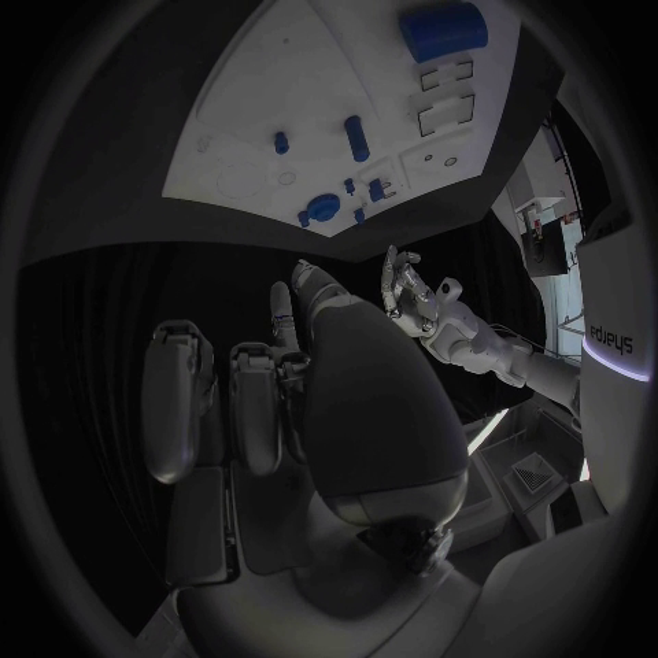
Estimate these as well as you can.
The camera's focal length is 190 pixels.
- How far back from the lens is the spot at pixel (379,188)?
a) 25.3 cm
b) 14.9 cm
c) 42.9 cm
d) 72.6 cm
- a) 25.3 cm
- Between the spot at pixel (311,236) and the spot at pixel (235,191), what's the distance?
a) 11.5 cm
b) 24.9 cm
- b) 24.9 cm
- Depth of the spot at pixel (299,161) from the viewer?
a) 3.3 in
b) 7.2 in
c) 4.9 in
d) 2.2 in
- b) 7.2 in
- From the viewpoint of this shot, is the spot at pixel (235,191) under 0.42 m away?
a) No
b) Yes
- b) Yes
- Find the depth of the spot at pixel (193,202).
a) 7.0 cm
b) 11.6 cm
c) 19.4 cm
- c) 19.4 cm
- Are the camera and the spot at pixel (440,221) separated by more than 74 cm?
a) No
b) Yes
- a) No
